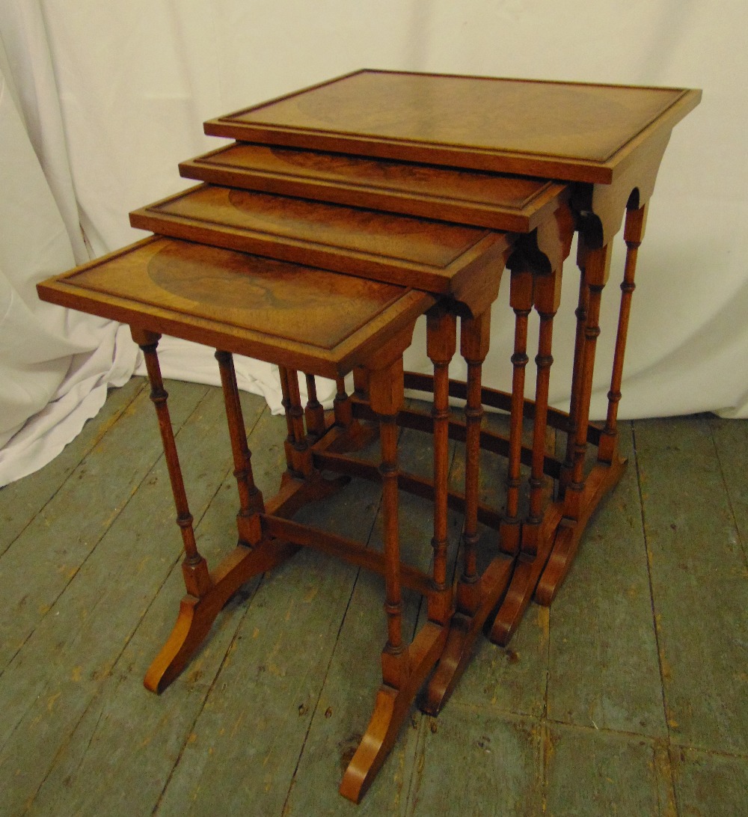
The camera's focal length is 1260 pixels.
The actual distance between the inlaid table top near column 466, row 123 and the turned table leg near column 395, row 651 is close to 0.6m.
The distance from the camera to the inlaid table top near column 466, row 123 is 1.3m.
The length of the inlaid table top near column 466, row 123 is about 0.5m.
